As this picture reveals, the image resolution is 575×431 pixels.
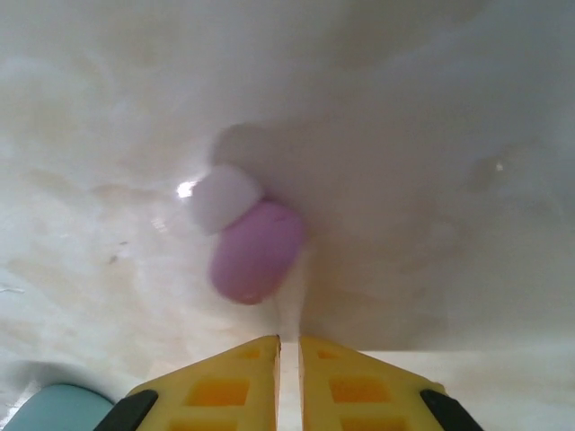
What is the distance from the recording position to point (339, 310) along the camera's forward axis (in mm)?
83

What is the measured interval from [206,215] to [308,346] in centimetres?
3.9

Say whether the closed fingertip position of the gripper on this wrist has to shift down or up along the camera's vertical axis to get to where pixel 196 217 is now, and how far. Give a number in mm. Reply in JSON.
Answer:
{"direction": "up", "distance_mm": 36}

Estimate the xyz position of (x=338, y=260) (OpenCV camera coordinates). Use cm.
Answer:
(1.0, 0.9, 7.3)

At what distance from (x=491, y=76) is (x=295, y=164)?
31mm

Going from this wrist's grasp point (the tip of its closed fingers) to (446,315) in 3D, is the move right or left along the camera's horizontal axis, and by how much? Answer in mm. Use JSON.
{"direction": "right", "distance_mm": 34}

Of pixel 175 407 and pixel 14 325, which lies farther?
pixel 14 325

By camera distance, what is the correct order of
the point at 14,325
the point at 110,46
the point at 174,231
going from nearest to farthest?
the point at 110,46, the point at 174,231, the point at 14,325

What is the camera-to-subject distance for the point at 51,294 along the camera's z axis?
0.103m

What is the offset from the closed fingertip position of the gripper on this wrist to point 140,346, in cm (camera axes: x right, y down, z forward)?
(-4.8, 0.6, 2.0)

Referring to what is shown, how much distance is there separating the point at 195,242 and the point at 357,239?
35 millimetres

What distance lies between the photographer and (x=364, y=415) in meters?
0.058

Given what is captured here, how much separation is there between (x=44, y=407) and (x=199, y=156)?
0.141 m

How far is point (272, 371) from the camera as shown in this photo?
0.071 meters

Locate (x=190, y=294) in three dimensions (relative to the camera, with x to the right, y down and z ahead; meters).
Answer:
(-0.025, 0.019, 0.090)

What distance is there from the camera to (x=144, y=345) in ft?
0.369

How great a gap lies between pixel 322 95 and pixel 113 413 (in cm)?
6.0

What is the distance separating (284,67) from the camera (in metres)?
0.050

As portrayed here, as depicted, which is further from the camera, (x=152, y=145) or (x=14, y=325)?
(x=14, y=325)

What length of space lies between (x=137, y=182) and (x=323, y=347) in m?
0.055

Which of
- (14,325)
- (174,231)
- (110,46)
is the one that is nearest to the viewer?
(110,46)

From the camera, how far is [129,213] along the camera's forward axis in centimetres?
7.5

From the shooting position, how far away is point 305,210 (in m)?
0.066

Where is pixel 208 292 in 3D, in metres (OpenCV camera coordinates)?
(-0.020, 0.018, 0.088)

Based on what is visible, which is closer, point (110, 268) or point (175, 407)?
point (175, 407)

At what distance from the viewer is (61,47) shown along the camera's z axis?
5.4cm

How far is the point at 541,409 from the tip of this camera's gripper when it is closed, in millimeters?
69
